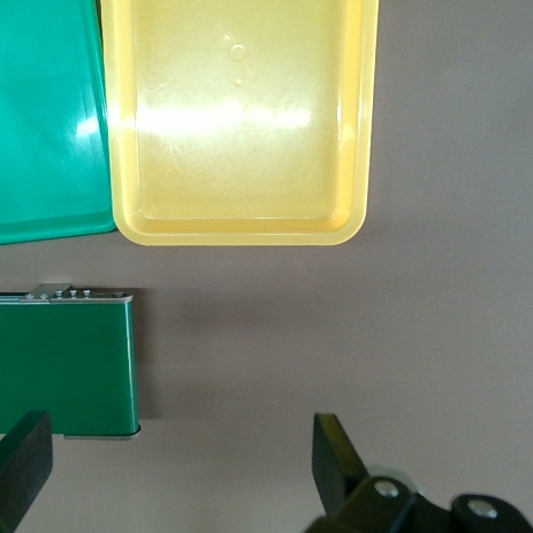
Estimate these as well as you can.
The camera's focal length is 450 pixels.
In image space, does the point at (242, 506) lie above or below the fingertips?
below
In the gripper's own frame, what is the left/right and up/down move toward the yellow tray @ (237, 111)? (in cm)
right: 4 cm / up: 18 cm
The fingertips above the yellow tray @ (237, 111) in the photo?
no
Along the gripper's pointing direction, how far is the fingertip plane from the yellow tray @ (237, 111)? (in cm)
about 33 cm
